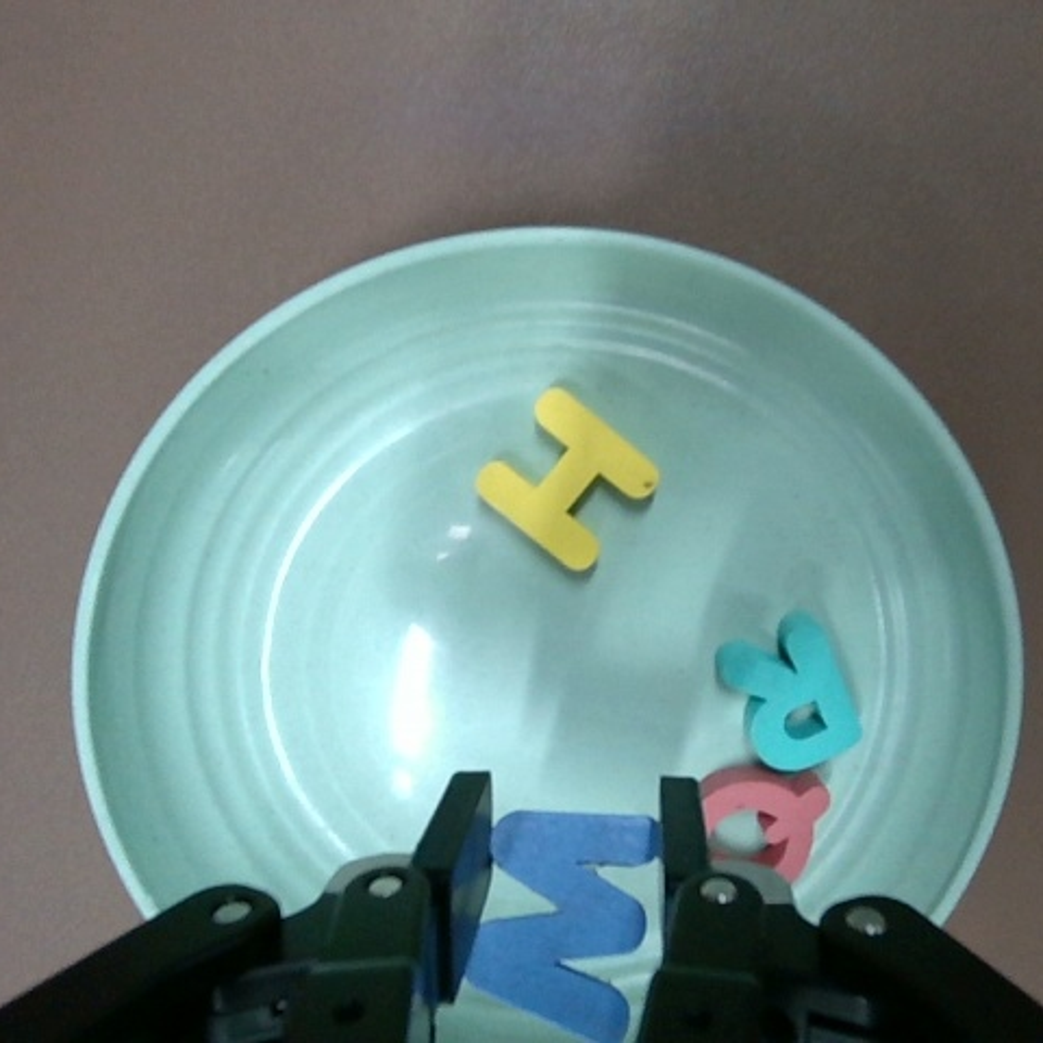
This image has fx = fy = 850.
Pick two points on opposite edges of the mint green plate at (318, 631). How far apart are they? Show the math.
Physical size ≈ 18.7 cm
Opposite edges: (90, 569), (1009, 576)
Size in pixels = sqrt((1009 - 90)^2 + (576 - 569)^2) = 919 px
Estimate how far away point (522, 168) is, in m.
0.185
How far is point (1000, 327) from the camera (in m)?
0.196
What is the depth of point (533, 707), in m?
0.202
